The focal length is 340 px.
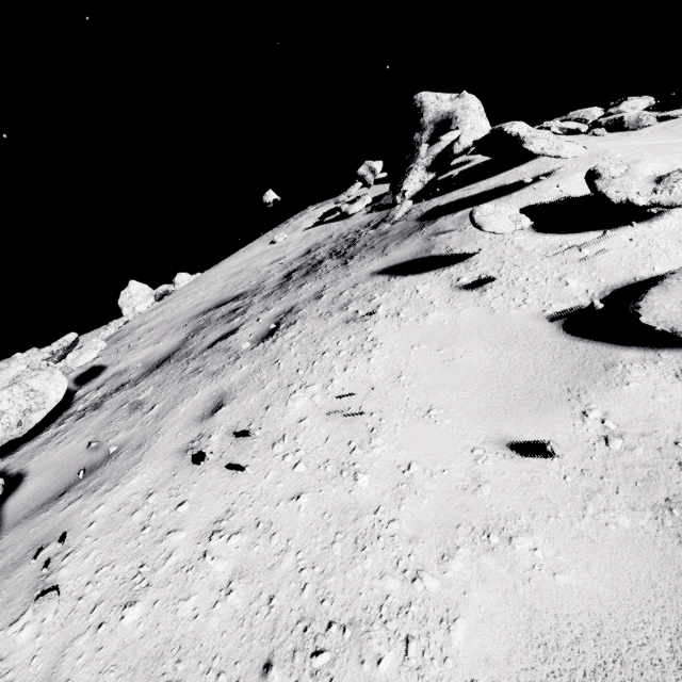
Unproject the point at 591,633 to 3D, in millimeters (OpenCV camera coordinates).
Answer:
(806, 940, 1096)

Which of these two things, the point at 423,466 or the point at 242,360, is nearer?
the point at 423,466

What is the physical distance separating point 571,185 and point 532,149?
706 mm

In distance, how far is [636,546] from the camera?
4.16 ft

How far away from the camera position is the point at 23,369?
4.10 meters

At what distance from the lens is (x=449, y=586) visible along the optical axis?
52.0 inches

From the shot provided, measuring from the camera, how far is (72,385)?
18.3 ft

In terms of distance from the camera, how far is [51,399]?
3984 millimetres

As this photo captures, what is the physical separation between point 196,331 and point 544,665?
5689mm

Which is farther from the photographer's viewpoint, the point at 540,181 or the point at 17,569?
the point at 540,181

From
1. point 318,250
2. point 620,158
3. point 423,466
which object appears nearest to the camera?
point 423,466

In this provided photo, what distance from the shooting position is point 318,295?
469cm

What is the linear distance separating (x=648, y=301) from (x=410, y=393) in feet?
5.15

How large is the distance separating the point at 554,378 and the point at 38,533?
11.9 ft

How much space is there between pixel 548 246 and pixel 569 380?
1.90 m

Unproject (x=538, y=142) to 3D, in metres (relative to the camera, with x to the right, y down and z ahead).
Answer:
(2.65, -2.67, 4.57)

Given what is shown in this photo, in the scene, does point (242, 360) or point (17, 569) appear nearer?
point (17, 569)

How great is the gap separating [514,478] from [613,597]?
1.75 ft

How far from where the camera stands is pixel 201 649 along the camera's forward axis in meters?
1.37

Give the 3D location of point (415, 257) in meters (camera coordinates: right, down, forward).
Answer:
(0.96, -1.09, 4.43)

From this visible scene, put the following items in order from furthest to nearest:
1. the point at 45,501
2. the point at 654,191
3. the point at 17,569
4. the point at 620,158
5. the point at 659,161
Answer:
1. the point at 620,158
2. the point at 659,161
3. the point at 654,191
4. the point at 45,501
5. the point at 17,569

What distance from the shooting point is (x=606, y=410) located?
184 cm

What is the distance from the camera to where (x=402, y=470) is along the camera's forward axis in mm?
1868
